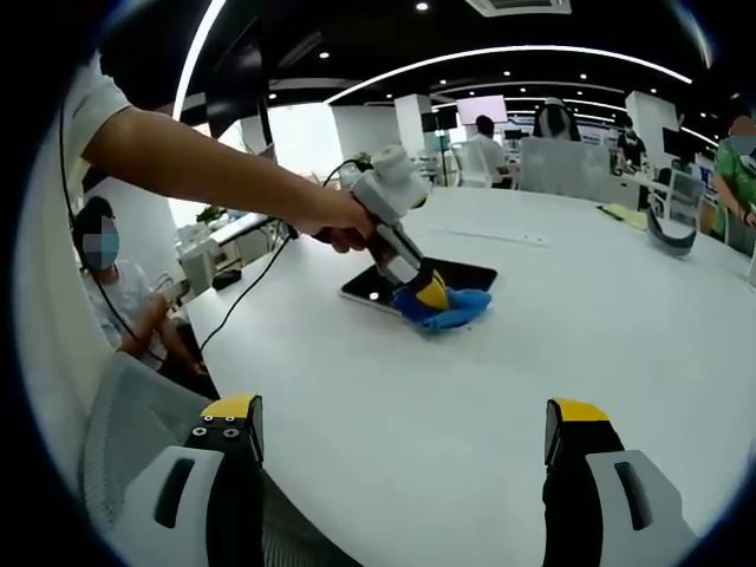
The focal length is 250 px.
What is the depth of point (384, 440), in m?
0.186
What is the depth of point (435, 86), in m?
4.341
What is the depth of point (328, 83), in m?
3.501
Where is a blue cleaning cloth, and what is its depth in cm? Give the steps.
Location: (468, 304)
Endpoints: (398, 309), (484, 309)
Apparent size = 484 - 398 = 86 px
Real size: about 10.8 cm
Depth = focal length * real size / apparent size = 250 * 10.8 / 86 = 31.4 cm
